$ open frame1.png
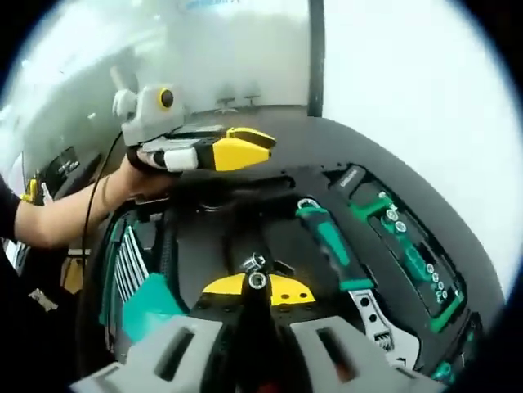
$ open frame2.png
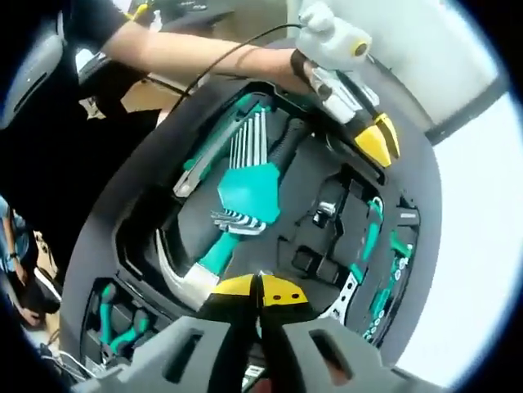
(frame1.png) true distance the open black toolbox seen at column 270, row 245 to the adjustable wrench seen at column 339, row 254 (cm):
5.8
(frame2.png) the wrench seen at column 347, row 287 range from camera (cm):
15.3
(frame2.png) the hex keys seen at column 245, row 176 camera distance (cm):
14.9
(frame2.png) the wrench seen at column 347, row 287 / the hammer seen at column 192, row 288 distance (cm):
15.7
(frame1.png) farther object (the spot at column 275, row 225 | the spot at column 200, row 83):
spot at column 200, row 83
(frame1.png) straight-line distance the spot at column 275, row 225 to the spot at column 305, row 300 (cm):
8.4
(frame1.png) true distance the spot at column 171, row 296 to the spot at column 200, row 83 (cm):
68.6
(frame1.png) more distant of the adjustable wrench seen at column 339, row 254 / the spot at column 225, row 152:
spot at column 225, row 152
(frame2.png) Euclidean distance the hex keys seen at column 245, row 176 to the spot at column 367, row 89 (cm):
20.2
